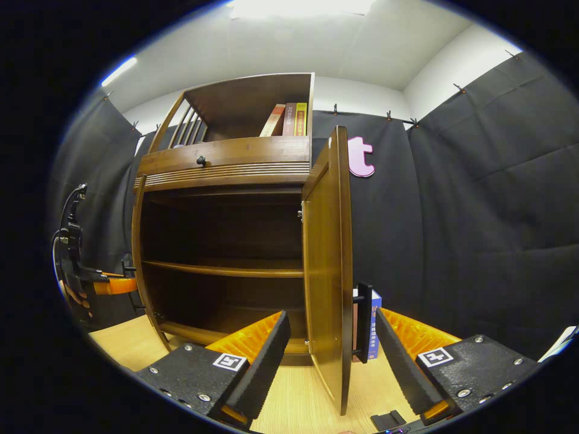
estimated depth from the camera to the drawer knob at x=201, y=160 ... 44.5 cm.
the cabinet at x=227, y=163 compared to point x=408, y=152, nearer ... The cabinet at x=227, y=163.
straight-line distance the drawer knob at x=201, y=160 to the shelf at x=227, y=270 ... 31.9 cm.
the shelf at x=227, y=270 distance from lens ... 45.5 cm.
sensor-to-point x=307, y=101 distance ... 80.4 cm.
